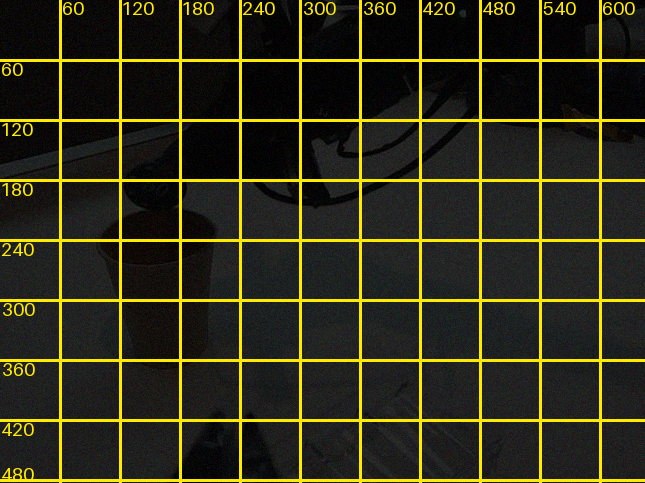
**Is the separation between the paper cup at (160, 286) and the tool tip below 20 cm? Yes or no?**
no

